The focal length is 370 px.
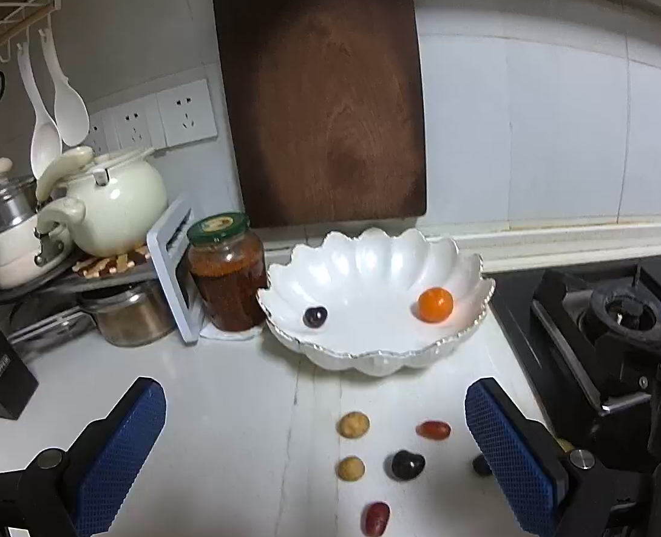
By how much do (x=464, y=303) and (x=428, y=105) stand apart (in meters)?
0.281

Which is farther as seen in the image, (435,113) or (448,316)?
(435,113)

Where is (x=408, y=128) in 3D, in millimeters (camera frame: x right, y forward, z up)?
(106, 475, 190)

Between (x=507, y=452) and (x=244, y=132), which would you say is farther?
(x=244, y=132)

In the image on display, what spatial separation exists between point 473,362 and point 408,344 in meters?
0.080

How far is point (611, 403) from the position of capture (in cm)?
28.4

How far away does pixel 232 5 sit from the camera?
15.64 inches

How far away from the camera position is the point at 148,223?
45.4cm

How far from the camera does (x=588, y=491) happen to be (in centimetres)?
5.3

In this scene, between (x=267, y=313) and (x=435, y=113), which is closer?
(x=267, y=313)

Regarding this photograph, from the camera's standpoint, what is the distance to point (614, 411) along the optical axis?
28.2cm

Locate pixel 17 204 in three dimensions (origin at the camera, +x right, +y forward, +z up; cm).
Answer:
(-45.5, 39.7, 9.7)

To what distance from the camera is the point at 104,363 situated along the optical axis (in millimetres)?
455

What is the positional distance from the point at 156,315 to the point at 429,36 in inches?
21.53

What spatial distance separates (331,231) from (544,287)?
1.077ft

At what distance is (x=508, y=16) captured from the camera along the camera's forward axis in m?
0.408

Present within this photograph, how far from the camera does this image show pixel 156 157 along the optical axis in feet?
1.733

